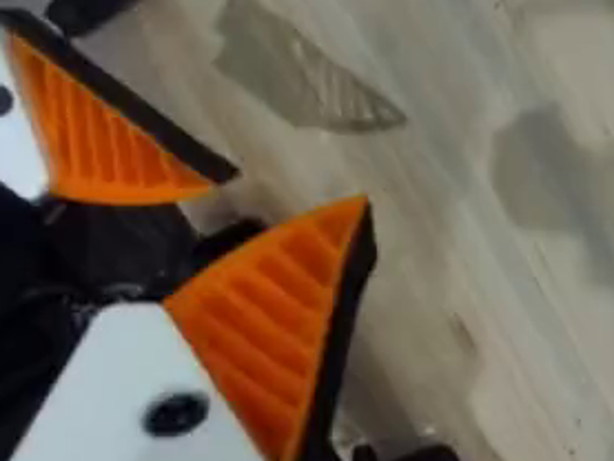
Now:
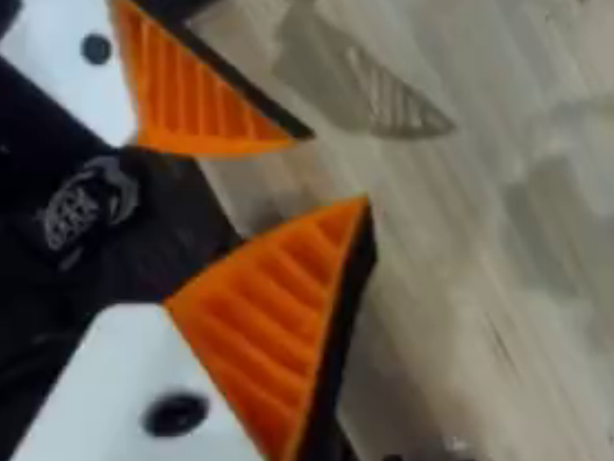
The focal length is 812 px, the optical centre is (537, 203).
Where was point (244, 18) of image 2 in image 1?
[182, 9]
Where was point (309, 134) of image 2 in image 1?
[234, 174]
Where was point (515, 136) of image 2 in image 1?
[469, 127]
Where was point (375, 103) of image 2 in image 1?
[324, 96]
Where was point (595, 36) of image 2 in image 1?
[547, 23]
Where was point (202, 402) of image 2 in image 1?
on the gripper
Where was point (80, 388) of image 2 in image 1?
on the gripper
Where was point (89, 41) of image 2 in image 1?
out of view
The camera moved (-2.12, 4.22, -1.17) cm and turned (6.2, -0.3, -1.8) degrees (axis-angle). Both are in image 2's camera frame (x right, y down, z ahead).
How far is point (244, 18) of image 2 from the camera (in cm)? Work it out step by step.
Match in image 1: (182, 9)
Lens distortion: small
With the camera's turn undone = (182, 9) rotated by (-6.2, 0.3, 1.8) degrees = (199, 90)
Shift in y = 90 − 18 = 72 px
Pixels from centre = 90 − 203 = -113 px
Depth = (focal length × move down − pixels from centre × move ahead) ÷ shift = (812 × 4.22 − (-113) × (-1.17)) ÷ 72 = (3426.64 − 132.21) ÷ 72 = 3294.43 ÷ 72 = 45.8 cm
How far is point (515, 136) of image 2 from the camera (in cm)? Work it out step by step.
Match in image 1: (469, 127)
Lens distortion: small
With the camera's turn undone = (469, 127) rotated by (-6.2, 0.3, 1.8) degrees = (475, 213)
Shift in y = 213 − 136 = 77 px
Pixels from centre = 213 − 203 = 10 px
Depth = (focal length × move down − pixels from centre × move ahead) ÷ shift = (812 × 4.22 − 10 × (-1.17)) ÷ 77 = (3426.64 − (-11.7)) ÷ 77 = 3438.34 ÷ 77 = 44.7 cm
